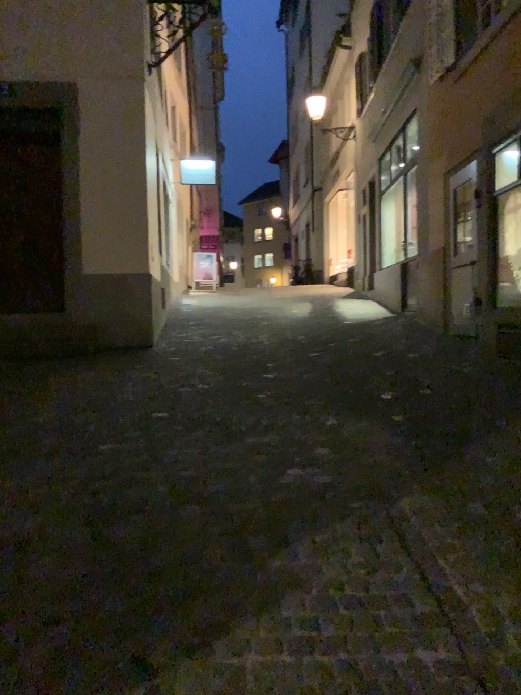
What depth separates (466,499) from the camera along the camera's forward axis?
9.40 feet

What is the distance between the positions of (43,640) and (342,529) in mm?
1310

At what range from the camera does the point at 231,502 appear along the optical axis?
9.30 feet

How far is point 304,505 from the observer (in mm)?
2822

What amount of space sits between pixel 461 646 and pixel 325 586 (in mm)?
507

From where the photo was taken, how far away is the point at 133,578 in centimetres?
218

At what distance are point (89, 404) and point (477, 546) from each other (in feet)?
9.69

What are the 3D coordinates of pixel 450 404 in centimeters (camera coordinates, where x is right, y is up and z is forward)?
(148, -50, 442)

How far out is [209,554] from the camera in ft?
7.76

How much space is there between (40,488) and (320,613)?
1632mm

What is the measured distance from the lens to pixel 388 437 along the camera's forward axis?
3.80 m

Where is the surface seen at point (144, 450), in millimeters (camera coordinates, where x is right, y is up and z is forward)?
(-700, -671, 3469)

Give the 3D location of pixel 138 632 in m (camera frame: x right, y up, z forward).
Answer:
(-0.40, -0.96, 1.88)

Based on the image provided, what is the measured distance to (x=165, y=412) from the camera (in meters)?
4.20

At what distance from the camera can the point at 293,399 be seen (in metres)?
4.66

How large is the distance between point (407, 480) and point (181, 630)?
1.63 meters

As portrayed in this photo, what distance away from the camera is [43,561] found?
2266 mm
